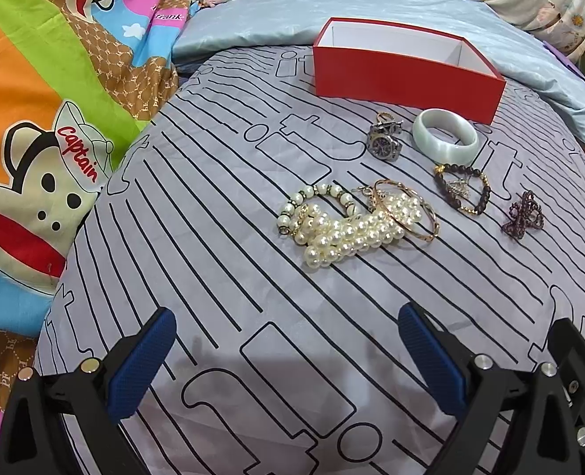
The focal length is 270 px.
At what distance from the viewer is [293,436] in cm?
12.4

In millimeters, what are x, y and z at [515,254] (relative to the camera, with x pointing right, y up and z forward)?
(184, -16, 168)

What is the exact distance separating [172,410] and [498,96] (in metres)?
0.422

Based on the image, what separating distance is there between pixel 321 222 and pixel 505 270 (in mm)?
152

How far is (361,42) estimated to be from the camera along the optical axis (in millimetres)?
356

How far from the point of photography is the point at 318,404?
0.440ft

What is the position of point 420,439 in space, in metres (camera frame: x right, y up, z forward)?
(0.076, -0.119, 0.113)

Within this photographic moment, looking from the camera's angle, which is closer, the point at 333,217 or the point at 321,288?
the point at 321,288

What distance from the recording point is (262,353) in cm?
15.5

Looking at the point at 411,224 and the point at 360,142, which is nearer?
the point at 411,224

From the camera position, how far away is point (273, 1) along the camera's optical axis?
571mm

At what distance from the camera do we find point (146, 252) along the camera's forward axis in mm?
199

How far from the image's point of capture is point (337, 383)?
0.140 meters

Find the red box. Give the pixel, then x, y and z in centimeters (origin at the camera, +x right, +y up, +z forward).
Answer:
[404,72], at (12.3, 17.6, 23.6)

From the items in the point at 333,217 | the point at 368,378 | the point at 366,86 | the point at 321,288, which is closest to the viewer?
the point at 368,378

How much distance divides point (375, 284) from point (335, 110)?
0.200 meters

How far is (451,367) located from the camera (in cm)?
6.7

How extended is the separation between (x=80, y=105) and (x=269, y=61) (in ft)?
0.968
